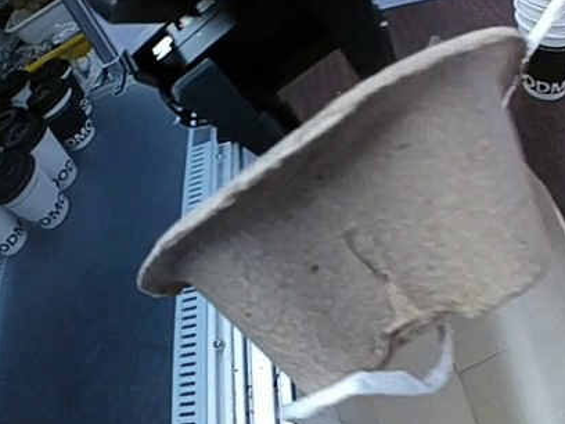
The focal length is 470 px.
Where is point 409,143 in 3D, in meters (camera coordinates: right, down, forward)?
(0.022, -0.012, 0.078)

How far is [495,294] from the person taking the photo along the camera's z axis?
0.273 ft

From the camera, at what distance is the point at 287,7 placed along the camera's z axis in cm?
14.8

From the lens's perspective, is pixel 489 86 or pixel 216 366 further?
pixel 216 366

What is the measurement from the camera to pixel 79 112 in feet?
2.463

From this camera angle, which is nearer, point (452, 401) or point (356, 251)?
point (356, 251)

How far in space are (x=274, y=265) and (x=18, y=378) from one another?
0.589 metres

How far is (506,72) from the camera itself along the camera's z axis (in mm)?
82

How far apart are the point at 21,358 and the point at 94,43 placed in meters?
0.587

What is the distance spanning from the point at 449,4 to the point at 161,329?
682 mm

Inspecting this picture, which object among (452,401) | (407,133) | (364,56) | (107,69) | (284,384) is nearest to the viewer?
(407,133)

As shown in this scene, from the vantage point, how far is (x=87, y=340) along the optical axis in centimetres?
52.6

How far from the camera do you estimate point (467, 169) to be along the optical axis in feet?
0.257

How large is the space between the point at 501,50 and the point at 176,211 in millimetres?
563

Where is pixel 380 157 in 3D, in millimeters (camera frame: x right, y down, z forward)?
(17, -10, 80)

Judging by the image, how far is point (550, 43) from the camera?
45.9cm

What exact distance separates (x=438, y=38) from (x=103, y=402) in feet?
2.239

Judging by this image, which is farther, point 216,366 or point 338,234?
point 216,366

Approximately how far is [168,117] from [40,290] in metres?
0.339

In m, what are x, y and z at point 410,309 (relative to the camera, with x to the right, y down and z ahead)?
(0.026, 0.020, 0.093)

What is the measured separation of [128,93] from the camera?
2.750ft

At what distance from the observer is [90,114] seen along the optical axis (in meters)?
0.839

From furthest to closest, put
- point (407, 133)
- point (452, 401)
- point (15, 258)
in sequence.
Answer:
point (15, 258) > point (452, 401) > point (407, 133)
